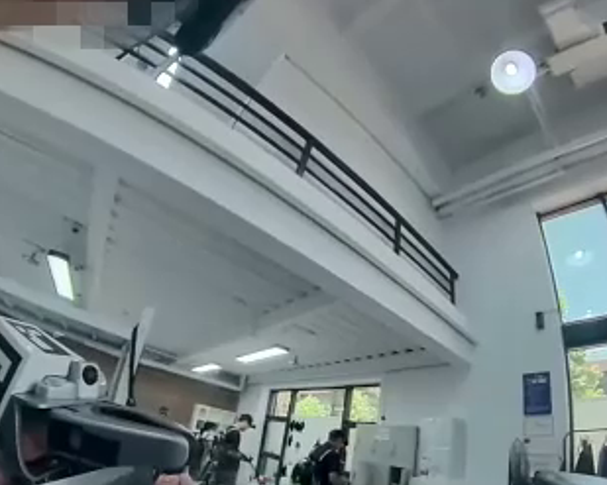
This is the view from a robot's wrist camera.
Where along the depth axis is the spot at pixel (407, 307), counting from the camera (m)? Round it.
The spot at pixel (407, 307) sits about 2.50 m away.
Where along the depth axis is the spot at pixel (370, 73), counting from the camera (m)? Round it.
The spot at pixel (370, 73) sits about 4.05 m away.
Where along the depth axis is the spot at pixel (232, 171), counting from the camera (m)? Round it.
The spot at pixel (232, 171) sits about 1.88 m away.
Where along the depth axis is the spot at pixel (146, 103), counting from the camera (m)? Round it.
The spot at pixel (146, 103) sits about 1.62 m away.
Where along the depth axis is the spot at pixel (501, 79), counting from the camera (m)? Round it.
The spot at pixel (501, 79) sits about 3.02 m away.
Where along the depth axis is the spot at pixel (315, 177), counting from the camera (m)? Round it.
The spot at pixel (315, 177) sits about 2.72 m away.
